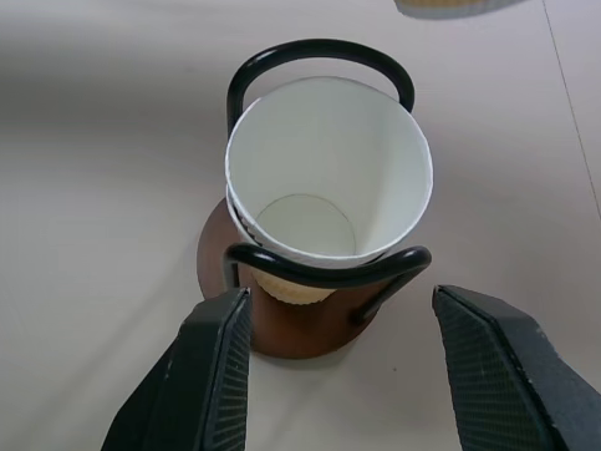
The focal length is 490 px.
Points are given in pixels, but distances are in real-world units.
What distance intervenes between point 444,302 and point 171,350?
5.3cm

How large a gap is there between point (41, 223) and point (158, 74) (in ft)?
0.365

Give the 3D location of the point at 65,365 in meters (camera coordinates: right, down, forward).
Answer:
(-0.111, 0.066, 0.225)

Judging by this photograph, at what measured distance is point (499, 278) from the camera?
10.72 inches

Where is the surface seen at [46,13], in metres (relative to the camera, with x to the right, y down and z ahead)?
(-0.156, -0.130, 0.303)

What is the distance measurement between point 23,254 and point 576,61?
14.50 inches

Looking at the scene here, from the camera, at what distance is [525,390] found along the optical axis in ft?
0.213

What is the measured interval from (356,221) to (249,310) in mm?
147

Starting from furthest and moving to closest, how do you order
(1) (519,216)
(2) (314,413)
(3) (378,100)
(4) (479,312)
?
1. (1) (519,216)
2. (2) (314,413)
3. (3) (378,100)
4. (4) (479,312)

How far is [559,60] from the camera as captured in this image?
1.129 feet

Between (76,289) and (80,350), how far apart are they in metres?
0.030

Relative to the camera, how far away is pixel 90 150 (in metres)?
0.269

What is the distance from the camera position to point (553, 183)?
30.3 cm

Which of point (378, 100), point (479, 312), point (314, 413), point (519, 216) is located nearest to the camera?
point (479, 312)

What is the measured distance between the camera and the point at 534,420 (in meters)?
0.061

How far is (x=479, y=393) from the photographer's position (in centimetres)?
7.8

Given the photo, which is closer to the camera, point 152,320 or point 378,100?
point 378,100

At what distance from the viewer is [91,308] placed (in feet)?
0.777

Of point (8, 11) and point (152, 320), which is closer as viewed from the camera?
point (152, 320)

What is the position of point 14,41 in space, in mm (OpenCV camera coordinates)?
(-171, -109, 292)

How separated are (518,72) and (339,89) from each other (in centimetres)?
20.1

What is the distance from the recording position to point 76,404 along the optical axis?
220 mm

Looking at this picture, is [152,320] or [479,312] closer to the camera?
[479,312]
